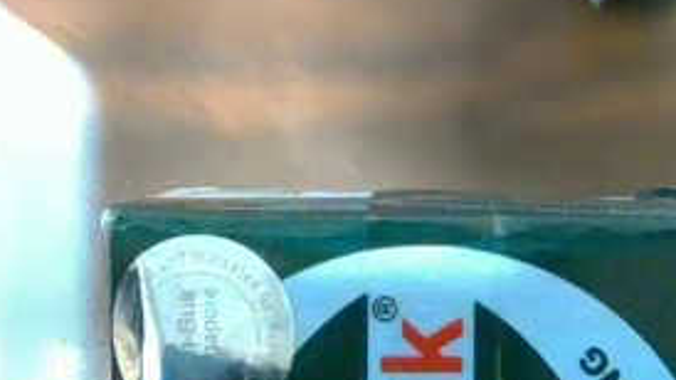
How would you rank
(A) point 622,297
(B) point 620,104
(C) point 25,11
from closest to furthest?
(A) point 622,297 < (B) point 620,104 < (C) point 25,11

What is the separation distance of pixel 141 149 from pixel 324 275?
0.172 meters

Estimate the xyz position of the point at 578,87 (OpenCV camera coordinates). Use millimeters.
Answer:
(70, -30, 225)

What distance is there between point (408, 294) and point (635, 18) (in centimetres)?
18.1

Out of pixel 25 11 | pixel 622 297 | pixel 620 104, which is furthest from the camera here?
pixel 25 11

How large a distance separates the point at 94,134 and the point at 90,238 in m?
0.030

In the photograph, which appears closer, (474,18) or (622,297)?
(622,297)

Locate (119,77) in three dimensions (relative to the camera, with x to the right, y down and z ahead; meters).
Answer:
(-0.063, -0.033, 0.240)

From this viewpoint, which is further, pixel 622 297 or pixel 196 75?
pixel 196 75

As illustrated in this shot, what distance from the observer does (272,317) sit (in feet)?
0.248

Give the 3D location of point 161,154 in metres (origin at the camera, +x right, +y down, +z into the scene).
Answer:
(-0.050, -0.011, 0.237)

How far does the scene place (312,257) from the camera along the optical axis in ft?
0.247

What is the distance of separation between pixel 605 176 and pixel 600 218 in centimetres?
15.6

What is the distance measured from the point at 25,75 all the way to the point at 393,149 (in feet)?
0.357

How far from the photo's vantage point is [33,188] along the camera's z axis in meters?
0.239

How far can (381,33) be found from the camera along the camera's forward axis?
23.3 cm

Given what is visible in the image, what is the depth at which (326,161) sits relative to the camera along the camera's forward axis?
23.1 cm

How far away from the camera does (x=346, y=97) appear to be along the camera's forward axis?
23.2cm

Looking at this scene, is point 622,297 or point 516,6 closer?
point 622,297

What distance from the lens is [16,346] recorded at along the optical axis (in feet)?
0.769

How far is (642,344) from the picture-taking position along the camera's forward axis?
0.072m

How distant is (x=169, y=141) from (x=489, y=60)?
95 millimetres

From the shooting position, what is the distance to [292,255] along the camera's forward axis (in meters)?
0.075
